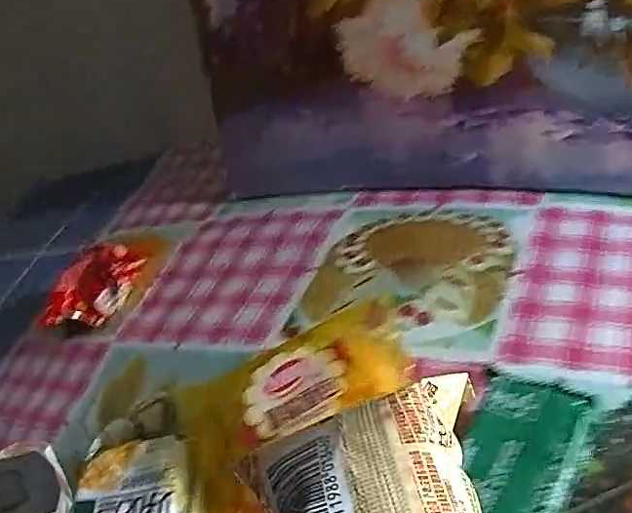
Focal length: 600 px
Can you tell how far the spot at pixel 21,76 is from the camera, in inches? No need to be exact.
27 in.
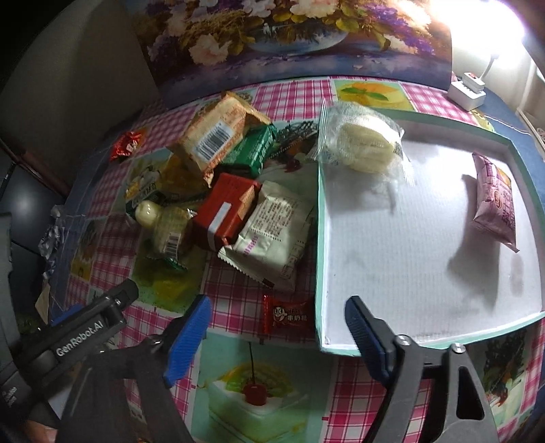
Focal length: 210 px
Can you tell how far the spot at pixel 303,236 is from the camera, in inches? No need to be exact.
6 in.
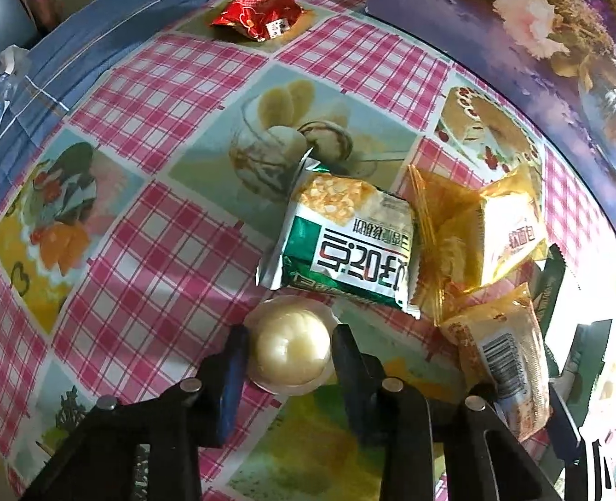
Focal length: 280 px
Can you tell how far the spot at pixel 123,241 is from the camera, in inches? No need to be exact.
5 in.
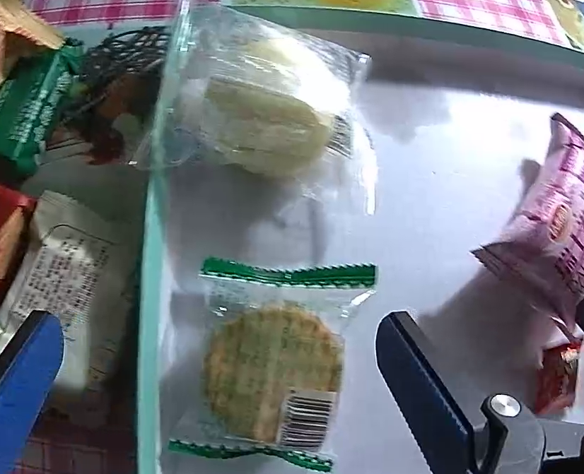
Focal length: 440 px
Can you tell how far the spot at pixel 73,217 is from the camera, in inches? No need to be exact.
7 in.
